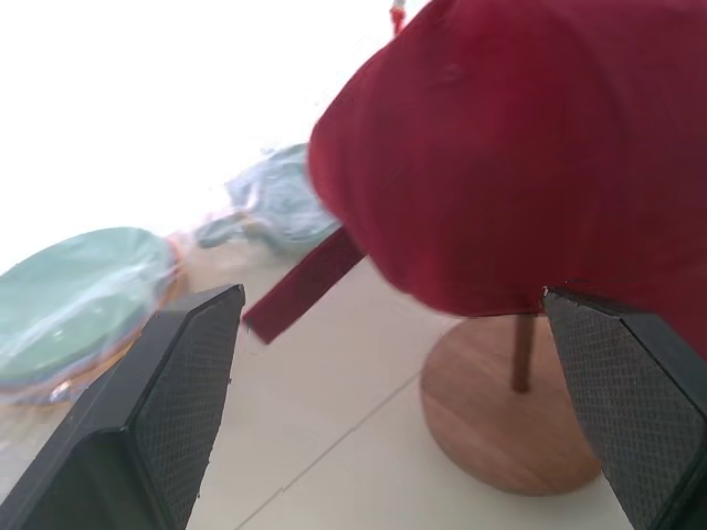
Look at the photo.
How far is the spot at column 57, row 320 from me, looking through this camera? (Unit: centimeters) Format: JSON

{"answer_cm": 33.5}

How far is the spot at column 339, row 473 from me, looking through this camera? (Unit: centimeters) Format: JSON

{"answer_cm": 29.2}

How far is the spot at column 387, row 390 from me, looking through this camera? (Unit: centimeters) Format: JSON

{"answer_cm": 33.1}

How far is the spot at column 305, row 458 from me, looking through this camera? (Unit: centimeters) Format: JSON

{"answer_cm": 30.3}

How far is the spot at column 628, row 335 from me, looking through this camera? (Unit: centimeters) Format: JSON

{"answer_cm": 7.1}

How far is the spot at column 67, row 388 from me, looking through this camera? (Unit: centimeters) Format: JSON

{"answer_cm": 32.0}

